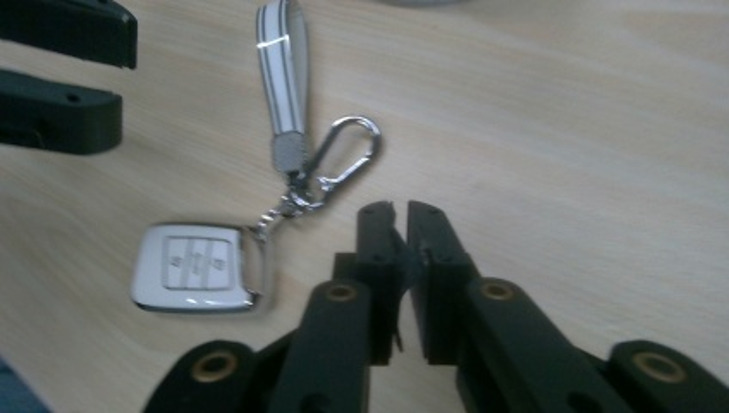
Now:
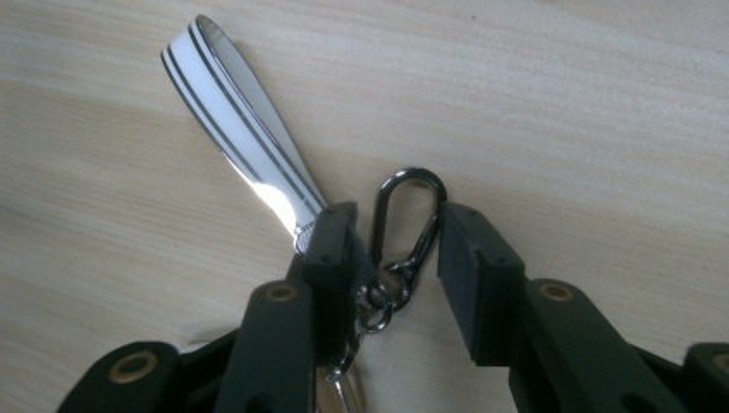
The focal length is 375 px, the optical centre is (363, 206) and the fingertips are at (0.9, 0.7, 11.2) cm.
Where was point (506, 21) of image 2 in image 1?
[456, 30]
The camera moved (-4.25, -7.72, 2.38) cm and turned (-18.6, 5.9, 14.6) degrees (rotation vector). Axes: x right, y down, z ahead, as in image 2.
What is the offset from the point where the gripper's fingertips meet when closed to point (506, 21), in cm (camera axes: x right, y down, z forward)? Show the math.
In image 1: (456, 30)
Lens distortion: small
Corrected for the turn = (456, 30) rotated by (18.6, -5.9, -14.6) degrees = (358, -166)
Parallax in y = -166 - 21 = -187 px
Pixels from centre = -166 - 206 = -372 px
Depth = (focal length * move down - pixels from centre * move ahead) / parallax = (375 * (-7.72) - (-372) * 2.38) / (-187) = (-2895 - (-885.36)) / (-187) = -2009.64 / (-187) = 10.7 cm
Right of the camera = (x - centre x) * depth / focal length = (506 - 363) * 10.7 / 375 = 4.1 cm
Down from the camera = (y - centre y) * depth / focal length = (21 - 206) * 10.7 / 375 = -5.3 cm
From the fingertips = (right, down, depth) - fingertips = (4.1, -5.3, 10.7) - (0.9, 0.7, 11.2) = (3.2, -6.0, -0.5) cm
If I closed now, would that point be between the fingertips? no
